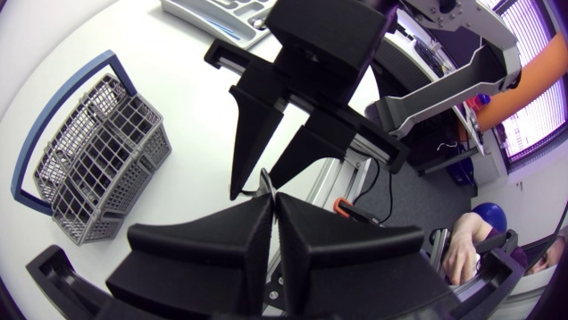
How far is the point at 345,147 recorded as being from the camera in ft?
0.380

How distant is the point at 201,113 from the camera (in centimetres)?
37.0

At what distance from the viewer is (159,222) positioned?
0.286 metres

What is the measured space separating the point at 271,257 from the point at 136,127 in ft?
0.998

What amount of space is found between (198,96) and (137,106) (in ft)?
0.551

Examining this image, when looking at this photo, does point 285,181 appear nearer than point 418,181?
Yes

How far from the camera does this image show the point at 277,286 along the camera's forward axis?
281mm

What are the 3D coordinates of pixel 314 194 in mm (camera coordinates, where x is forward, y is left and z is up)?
(379, -59, -66)

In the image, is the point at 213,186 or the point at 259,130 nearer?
the point at 259,130

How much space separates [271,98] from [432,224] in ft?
7.624

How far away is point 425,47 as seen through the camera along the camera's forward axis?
1.066m

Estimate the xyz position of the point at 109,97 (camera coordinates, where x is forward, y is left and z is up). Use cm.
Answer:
(19.7, 24.7, 8.3)

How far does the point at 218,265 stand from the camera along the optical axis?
0.038 metres

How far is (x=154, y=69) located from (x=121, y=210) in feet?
1.028

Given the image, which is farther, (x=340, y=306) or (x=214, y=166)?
(x=214, y=166)

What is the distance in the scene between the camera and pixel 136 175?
9.49 inches

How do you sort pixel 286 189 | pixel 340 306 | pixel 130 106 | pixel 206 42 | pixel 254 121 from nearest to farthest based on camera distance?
pixel 340 306 < pixel 254 121 < pixel 130 106 < pixel 286 189 < pixel 206 42

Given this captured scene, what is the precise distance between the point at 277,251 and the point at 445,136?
61.43 inches

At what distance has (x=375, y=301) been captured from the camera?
1.18 inches

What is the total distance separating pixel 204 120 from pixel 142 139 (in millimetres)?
172

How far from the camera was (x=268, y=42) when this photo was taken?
1.626 feet

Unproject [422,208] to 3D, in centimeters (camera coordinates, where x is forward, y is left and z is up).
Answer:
(163.8, -138.4, -51.0)

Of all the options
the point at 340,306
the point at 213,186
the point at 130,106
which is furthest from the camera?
the point at 213,186
